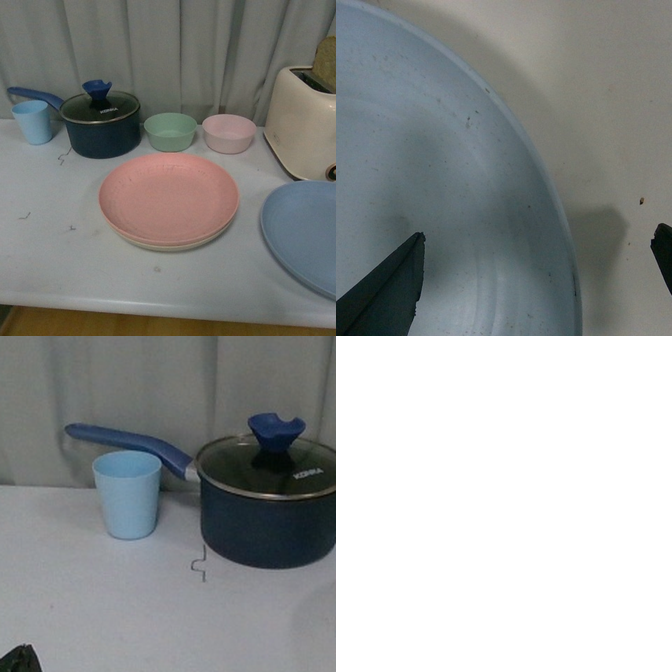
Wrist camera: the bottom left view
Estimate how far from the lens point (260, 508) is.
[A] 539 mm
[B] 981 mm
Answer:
[A] 539 mm
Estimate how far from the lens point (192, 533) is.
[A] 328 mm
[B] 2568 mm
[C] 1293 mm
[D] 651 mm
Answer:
[D] 651 mm
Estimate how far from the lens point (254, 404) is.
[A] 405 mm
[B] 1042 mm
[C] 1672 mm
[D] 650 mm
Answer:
[D] 650 mm
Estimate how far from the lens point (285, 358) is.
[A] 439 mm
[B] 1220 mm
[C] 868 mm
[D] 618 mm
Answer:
[D] 618 mm
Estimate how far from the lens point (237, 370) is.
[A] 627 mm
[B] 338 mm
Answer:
[A] 627 mm
